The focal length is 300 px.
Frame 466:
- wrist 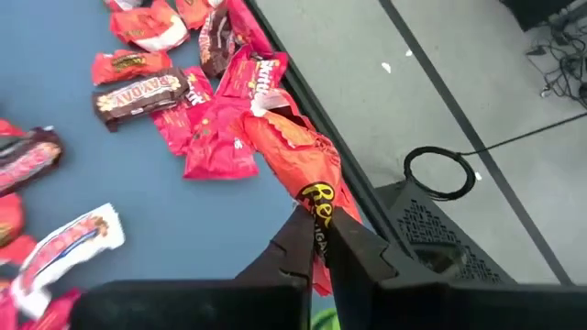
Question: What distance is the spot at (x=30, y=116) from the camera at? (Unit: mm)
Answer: 281

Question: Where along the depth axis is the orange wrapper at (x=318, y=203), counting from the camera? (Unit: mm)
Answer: 96

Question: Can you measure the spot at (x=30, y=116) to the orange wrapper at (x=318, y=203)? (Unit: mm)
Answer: 325

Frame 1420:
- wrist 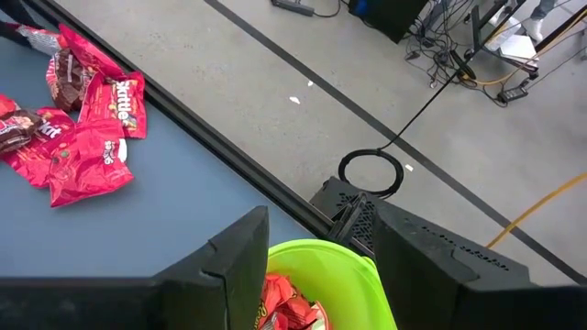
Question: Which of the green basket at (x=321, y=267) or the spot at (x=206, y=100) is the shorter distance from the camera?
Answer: green basket at (x=321, y=267)

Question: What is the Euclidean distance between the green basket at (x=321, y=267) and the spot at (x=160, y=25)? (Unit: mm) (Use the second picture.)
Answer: 1723

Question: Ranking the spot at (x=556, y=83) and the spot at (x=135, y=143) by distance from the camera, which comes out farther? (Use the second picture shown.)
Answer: spot at (x=556, y=83)

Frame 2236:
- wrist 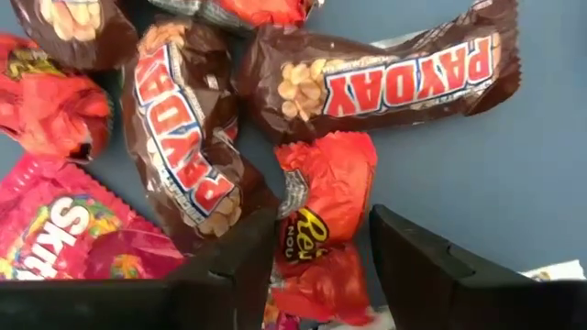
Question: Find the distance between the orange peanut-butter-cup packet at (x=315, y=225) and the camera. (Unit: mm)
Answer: 90

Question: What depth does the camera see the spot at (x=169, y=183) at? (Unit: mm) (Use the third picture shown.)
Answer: 86

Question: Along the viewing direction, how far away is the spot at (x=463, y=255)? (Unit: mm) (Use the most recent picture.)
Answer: 70

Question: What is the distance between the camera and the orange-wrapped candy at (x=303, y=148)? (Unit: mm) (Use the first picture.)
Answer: 101

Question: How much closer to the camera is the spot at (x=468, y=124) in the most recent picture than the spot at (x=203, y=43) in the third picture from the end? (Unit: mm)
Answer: 205

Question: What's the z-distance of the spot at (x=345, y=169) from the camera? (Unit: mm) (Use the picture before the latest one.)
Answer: 1441

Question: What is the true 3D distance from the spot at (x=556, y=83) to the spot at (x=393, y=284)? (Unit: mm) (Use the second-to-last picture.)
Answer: 3472

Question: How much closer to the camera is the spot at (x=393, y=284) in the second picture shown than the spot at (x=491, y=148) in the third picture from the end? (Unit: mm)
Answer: 1439

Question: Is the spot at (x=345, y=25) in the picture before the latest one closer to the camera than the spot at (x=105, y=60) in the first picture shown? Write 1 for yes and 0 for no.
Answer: 0

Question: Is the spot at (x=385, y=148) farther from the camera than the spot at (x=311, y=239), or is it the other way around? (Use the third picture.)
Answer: spot at (x=385, y=148)

